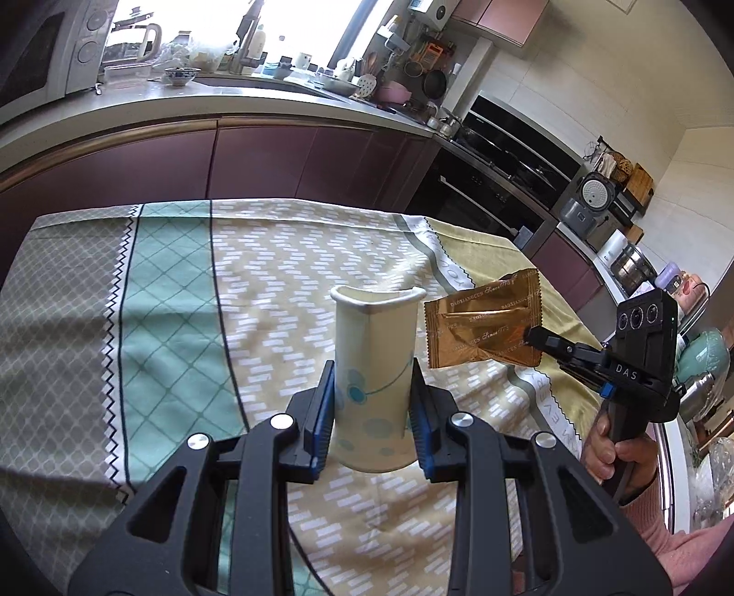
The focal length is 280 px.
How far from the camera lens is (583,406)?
31.6cm

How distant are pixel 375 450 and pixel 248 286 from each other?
0.597 ft

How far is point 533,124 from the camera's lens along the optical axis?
1.451 meters

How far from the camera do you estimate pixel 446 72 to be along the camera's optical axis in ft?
5.164

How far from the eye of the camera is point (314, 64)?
117.9cm

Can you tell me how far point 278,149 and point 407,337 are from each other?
716 millimetres

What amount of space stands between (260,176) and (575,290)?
5.391 ft

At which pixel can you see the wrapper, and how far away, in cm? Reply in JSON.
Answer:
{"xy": [482, 321], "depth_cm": 22.2}

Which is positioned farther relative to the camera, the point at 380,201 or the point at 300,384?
the point at 380,201

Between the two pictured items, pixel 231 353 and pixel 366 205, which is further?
pixel 366 205

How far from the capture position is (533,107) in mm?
1436

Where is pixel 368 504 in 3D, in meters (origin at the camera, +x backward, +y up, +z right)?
(-0.143, -0.131, -0.001)

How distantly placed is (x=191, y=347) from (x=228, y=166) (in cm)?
53.3

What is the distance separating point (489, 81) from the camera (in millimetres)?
1500

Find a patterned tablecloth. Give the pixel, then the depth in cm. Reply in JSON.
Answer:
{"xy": [161, 298], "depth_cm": 17.6}

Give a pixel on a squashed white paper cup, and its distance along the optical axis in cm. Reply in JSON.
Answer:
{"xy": [374, 362], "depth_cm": 8.8}

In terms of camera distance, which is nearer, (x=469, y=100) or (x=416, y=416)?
(x=416, y=416)

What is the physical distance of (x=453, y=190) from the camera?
1.549 metres

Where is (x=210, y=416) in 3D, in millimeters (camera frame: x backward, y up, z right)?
(-143, -74, -98)

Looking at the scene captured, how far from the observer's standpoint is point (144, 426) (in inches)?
4.52
